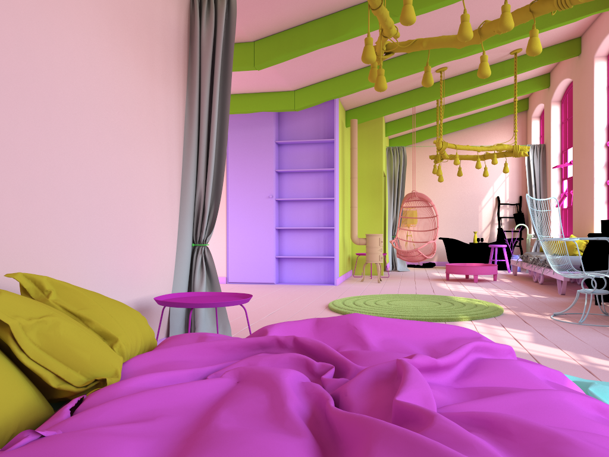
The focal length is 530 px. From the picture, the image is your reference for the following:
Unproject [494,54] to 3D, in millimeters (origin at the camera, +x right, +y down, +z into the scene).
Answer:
(3081, -2919, 8552)

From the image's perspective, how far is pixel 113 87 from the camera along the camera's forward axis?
307 centimetres

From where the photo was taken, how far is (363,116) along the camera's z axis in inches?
376

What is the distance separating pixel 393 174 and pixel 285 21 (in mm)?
6661

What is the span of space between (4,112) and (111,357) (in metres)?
1.24

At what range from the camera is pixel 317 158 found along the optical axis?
872 centimetres

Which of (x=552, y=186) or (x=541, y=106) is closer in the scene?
(x=552, y=186)

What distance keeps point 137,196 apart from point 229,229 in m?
5.42

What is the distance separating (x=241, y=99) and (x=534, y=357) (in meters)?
5.75

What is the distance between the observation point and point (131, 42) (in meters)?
3.27

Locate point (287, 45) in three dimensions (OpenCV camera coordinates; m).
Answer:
(-0.18, -2.03, 5.67)

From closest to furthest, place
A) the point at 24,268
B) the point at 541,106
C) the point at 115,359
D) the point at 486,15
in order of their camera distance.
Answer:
the point at 115,359 → the point at 24,268 → the point at 486,15 → the point at 541,106

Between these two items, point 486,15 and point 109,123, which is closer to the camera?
point 109,123

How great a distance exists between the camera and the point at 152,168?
353 centimetres

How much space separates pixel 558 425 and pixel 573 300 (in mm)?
5907

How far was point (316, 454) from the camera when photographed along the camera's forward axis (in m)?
1.14

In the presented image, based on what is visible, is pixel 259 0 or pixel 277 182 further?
pixel 277 182

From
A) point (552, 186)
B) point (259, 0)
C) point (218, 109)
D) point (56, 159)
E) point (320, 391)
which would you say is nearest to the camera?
point (320, 391)

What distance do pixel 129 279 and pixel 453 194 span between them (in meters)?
11.2

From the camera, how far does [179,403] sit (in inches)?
56.6

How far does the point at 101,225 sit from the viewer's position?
9.68ft

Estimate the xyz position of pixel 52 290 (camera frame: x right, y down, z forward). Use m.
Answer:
(-0.98, 0.22, 2.05)

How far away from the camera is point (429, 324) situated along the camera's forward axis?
226 cm
